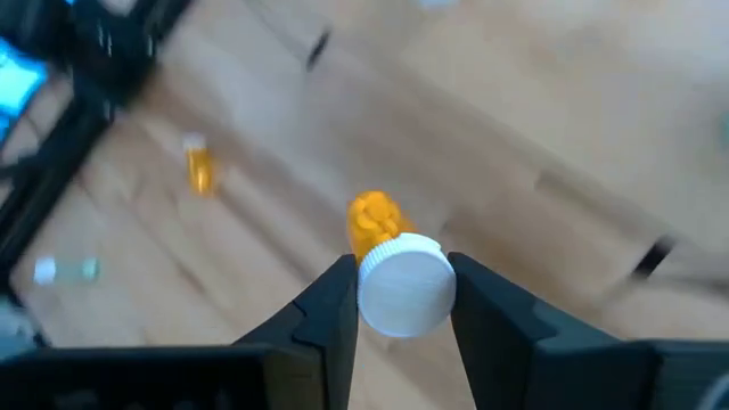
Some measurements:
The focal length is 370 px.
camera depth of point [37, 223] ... 0.541 m
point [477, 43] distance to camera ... 0.381 m
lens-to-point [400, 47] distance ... 0.407 m
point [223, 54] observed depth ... 0.484 m
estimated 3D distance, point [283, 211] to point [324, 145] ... 0.088 m
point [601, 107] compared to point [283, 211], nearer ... point [601, 107]
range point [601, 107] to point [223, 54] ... 0.446 m
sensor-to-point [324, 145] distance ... 0.418 m
